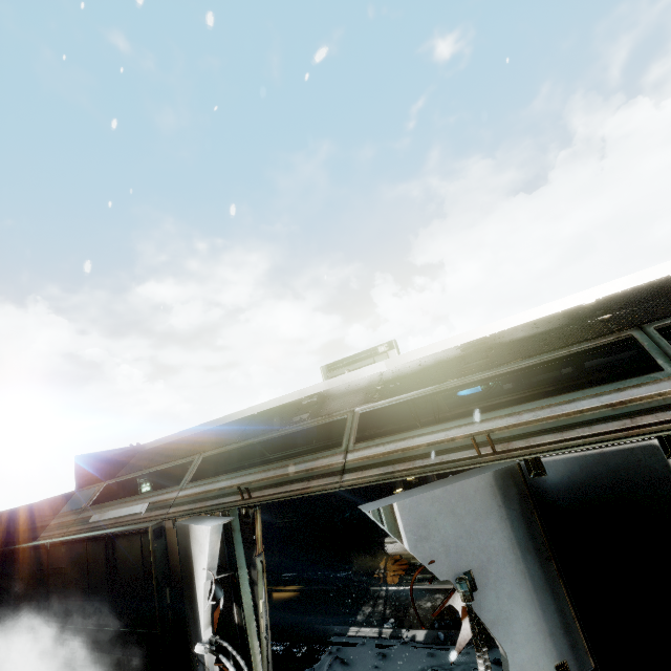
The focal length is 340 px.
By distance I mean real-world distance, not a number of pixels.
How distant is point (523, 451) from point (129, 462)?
11.0 m

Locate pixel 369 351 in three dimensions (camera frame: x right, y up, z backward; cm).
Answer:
(104, -49, -1021)

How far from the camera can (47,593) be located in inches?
269

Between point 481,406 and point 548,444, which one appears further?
point 481,406

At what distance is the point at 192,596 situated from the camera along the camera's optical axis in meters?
4.46

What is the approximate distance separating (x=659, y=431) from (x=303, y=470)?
3.89m

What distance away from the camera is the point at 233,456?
45.2 ft

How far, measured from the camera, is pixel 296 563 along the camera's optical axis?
11117mm

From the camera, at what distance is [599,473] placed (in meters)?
2.87

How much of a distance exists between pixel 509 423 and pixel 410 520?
160 cm

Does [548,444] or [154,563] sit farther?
[154,563]

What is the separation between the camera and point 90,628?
598 centimetres

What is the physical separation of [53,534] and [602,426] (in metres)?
10.6

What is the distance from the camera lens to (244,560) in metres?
4.75

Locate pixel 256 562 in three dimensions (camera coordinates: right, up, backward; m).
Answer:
(-1.12, -3.20, -4.73)

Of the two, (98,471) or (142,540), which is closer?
(142,540)

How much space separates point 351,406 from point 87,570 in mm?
5768

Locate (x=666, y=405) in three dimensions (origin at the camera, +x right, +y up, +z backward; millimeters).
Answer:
(2879, -607, -2920)

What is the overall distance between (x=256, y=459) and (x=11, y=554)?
23.8ft

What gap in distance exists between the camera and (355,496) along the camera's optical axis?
14203 mm

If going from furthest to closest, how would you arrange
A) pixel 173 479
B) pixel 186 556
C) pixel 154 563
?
pixel 173 479 > pixel 154 563 > pixel 186 556

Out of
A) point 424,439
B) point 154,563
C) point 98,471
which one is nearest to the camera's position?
point 424,439

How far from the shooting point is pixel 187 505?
5656 millimetres
